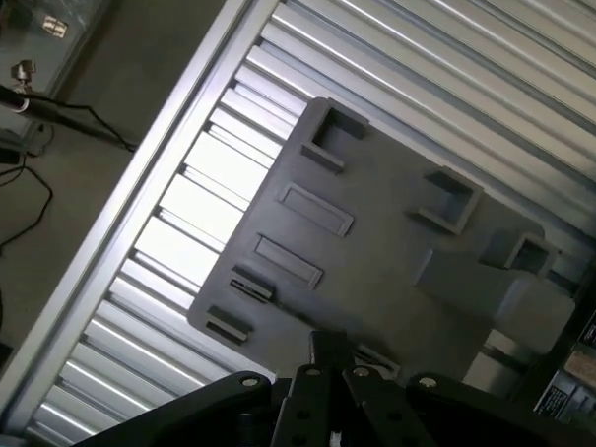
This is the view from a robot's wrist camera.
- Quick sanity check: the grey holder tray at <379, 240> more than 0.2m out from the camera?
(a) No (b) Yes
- b
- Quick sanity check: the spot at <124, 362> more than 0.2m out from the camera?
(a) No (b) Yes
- b
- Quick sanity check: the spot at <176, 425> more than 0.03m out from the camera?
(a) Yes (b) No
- a
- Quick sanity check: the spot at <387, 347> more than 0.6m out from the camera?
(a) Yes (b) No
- b
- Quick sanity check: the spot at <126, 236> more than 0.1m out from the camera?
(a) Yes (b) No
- a
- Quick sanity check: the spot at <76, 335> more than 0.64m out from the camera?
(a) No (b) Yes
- a
